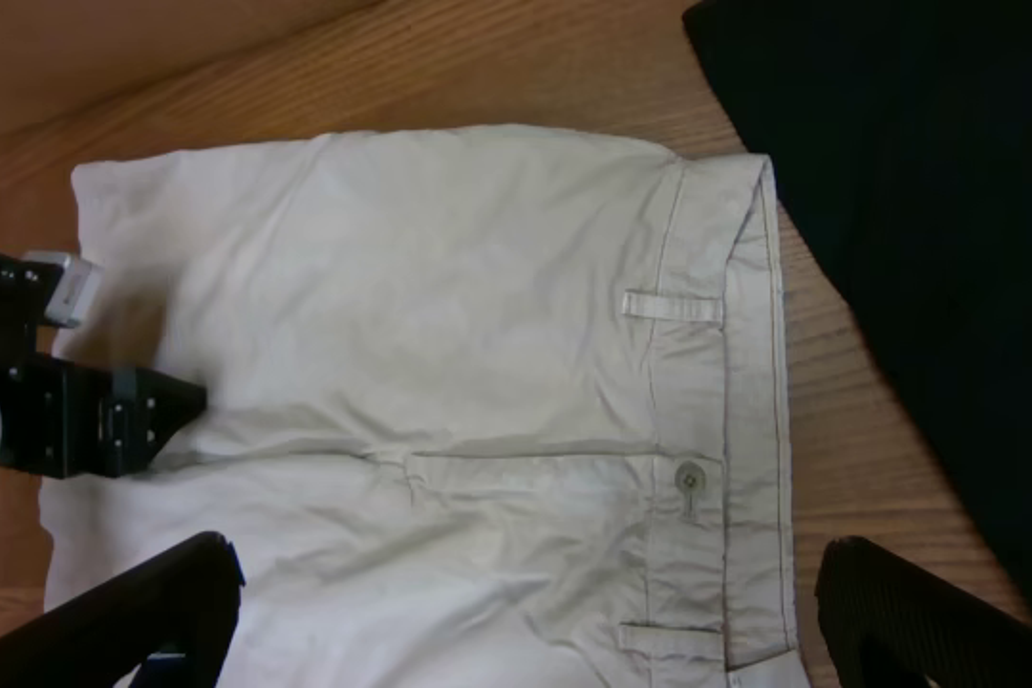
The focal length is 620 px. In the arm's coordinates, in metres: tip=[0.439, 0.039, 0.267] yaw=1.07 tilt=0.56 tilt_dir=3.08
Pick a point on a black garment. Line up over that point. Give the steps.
Black garment: pixel (939, 113)
Where the gripper would land: (652, 436)
Offset right in the image ≈ 0.149 m
Offset up in the image ≈ 0.170 m
Image right, in the arm's axes = (cos(yaw), sin(yaw)) = (cos(1.07), sin(1.07)) = (0.480, 0.877)
Image up, in the arm's axes = (-sin(yaw), cos(yaw)) = (-0.877, 0.480)
Move = offset right * image right + offset up * image up = 0.149 * (0.480, 0.877) + 0.170 * (-0.877, 0.480) = (-0.078, 0.212) m
New position = tip + move = (0.439, 0.039) + (-0.078, 0.212) = (0.361, 0.251) m
Length of the move = sqrt((-0.078)^2 + 0.212^2) = 0.226 m
Lined up before moving (within 0.02 m)? 0.226 >= 0.02, so no
